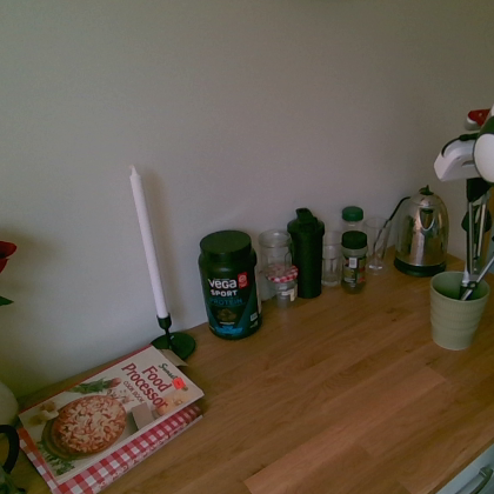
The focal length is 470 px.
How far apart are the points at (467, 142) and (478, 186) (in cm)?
13.4
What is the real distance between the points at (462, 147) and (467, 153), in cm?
1.2
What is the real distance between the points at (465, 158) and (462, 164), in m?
0.02
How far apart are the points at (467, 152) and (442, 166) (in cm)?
4.9
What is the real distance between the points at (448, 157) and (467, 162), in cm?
3.7
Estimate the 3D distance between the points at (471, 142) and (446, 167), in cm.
5.3
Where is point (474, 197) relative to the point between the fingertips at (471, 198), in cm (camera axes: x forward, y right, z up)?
-2.4, -0.2, -0.2
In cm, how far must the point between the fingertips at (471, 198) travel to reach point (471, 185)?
4.8
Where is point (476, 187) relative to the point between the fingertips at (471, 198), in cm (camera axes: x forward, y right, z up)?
-5.4, -0.8, 1.0
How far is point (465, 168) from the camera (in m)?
0.78
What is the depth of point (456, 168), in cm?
77.8
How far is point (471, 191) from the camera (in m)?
0.88
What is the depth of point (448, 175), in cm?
79.3
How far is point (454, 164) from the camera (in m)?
0.76
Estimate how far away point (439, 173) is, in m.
0.79
